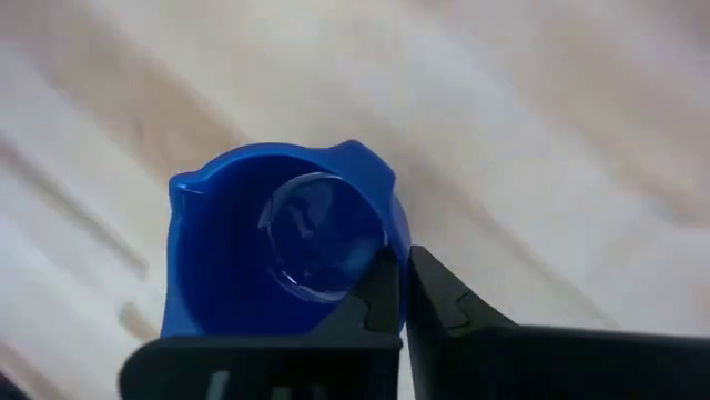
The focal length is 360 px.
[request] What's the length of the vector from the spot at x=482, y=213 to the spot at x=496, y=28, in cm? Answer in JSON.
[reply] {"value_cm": 7.1}
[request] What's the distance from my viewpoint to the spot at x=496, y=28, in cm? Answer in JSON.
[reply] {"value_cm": 13.4}
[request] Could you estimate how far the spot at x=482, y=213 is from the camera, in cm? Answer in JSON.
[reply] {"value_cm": 14.9}
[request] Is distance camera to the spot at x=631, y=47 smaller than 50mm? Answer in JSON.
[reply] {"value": false}
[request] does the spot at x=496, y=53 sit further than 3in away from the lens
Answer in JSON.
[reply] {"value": true}
